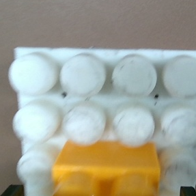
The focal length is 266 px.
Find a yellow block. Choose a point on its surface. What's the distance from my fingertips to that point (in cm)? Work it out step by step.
Where the fingertips would meet: pixel (102, 192), depth ≈ 16.4 cm
Yellow block: pixel (106, 188), depth ≈ 14.9 cm
Ahead = object depth - fingertip depth = 14.9 - 16.4 = -1.5 cm
Right of the fingertips ≈ 0.3 cm
Down from the fingertips ≈ -0.8 cm
Straight-line distance = √(ahead² + right² + down²) = √((-1.5)² + 0.3² + (-0.8)²) = 1.7 cm
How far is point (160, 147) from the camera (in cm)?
18.0
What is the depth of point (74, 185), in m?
0.141
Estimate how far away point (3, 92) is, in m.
0.192
